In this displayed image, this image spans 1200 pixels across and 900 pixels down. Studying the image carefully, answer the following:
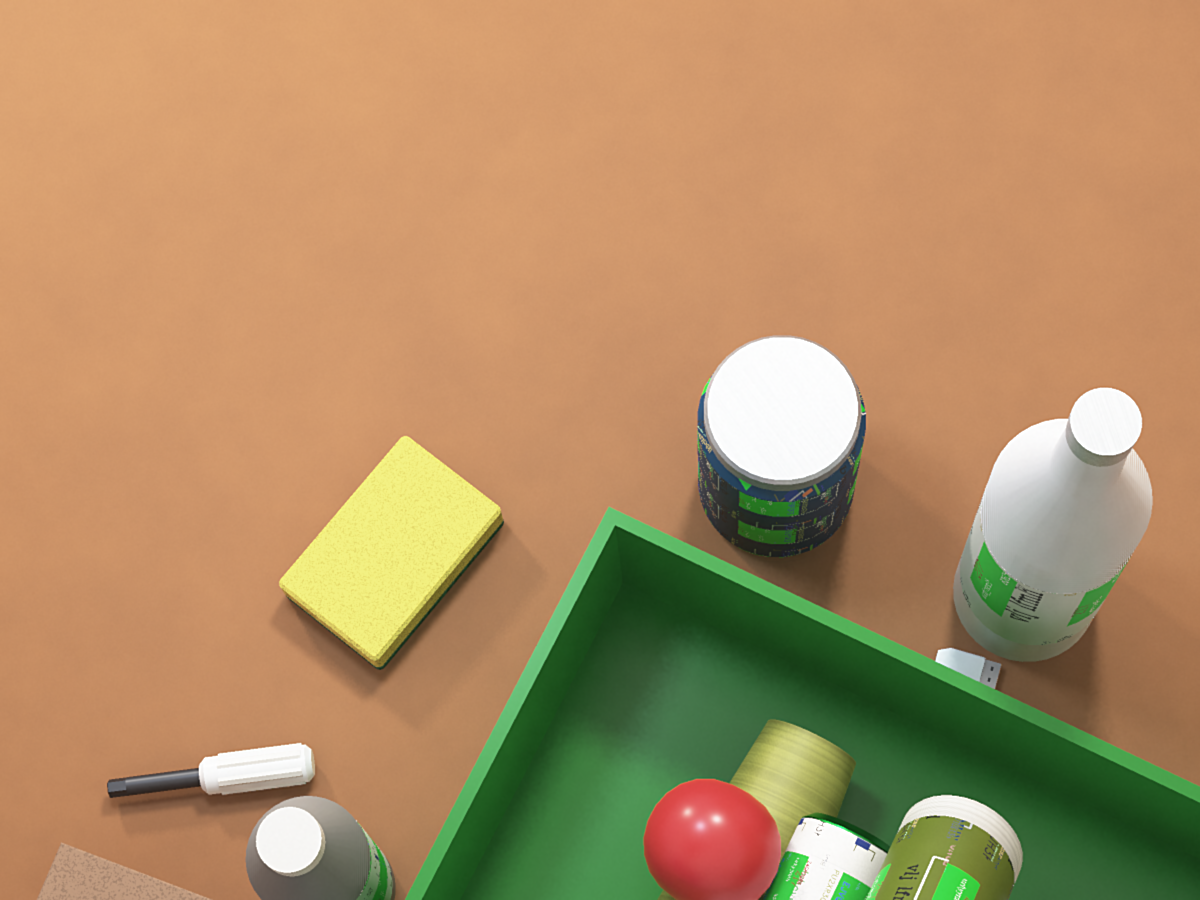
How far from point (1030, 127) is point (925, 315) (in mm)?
128

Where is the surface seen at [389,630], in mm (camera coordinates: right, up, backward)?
(-111, -95, -1377)

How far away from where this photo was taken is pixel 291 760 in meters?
1.365

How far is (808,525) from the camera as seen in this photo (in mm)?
1349

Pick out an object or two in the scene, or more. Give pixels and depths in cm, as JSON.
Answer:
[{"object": "bottle", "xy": [1054, 529], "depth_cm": 118.6}, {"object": "sponge", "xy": [392, 552], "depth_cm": 138.9}]

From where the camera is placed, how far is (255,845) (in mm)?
1235

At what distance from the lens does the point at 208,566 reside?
1418mm

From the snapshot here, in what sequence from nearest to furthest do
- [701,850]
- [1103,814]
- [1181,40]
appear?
[701,850]
[1103,814]
[1181,40]

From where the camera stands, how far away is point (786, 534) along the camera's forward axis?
1356mm

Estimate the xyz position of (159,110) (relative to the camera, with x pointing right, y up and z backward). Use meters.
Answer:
(-0.253, 0.195, -1.499)

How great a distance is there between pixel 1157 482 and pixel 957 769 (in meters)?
0.193

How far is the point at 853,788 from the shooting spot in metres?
1.366

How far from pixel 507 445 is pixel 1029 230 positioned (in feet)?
1.033

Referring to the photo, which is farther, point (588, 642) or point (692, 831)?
point (588, 642)

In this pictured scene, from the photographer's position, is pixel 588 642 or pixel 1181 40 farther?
pixel 1181 40

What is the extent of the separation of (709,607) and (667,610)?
45mm

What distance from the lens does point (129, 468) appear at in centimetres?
143.7

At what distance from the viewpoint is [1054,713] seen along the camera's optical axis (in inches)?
54.18
